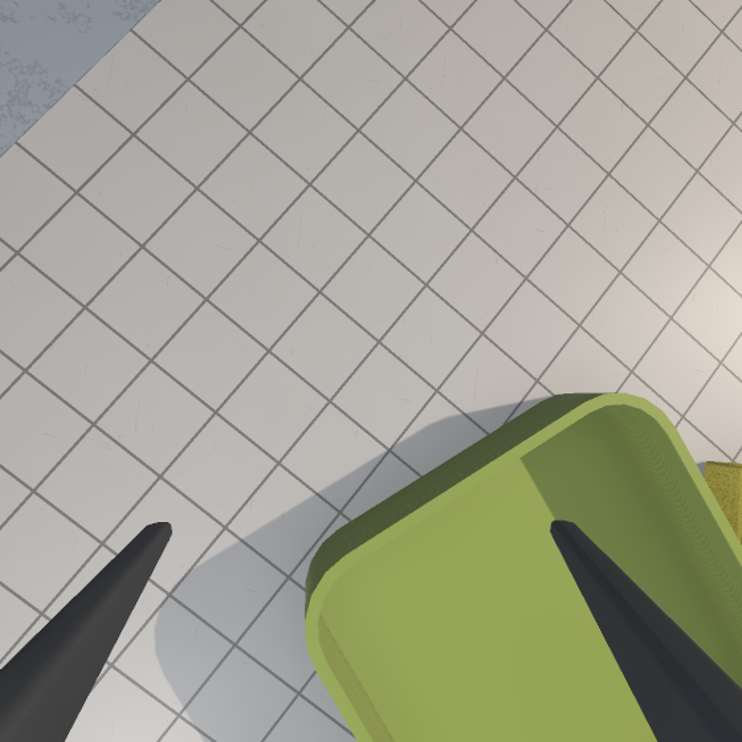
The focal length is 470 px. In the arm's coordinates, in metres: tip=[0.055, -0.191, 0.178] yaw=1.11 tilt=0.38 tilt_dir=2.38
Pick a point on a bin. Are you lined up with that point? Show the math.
Bin: at (504, 591)
Going straight down, the gripper lands at: (326, 441)
Offset right in the image ≈ 0.123 m
Offset up in the image ≈ -0.104 m
Image right, in the arm's axes = (cos(yaw), sin(yaw)) = (cos(1.11), sin(1.11)) = (0.445, 0.896)
Image up, in the arm's axes = (-sin(yaw), cos(yaw)) = (-0.896, 0.445)
Move = offset right × image right + offset up × image up = 0.123 × (0.445, 0.896) + (-0.104) × (-0.896, 0.445) = (0.148, 0.064) m
Goal = tip + move = (0.055, -0.191) + (0.148, 0.064) = (0.203, -0.127) m
Distance to move = √(0.148² + 0.064²) = 0.161 m
Lined up (within 0.02 m)? 0.161 ≥ 0.02, so no
